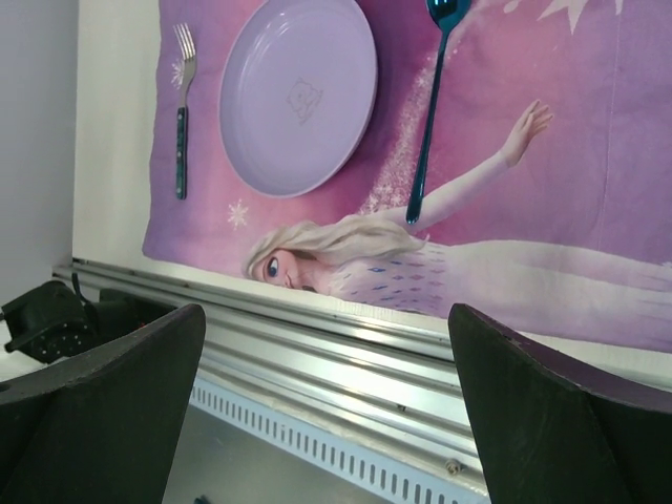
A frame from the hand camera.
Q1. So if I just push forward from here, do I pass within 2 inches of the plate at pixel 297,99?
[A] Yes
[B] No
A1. [B] No

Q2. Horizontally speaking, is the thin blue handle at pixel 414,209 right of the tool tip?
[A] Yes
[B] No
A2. [A] Yes

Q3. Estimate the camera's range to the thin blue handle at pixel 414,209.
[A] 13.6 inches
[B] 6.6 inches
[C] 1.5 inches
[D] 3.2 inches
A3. [A] 13.6 inches

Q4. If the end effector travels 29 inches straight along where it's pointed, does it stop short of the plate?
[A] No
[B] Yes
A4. [A] No

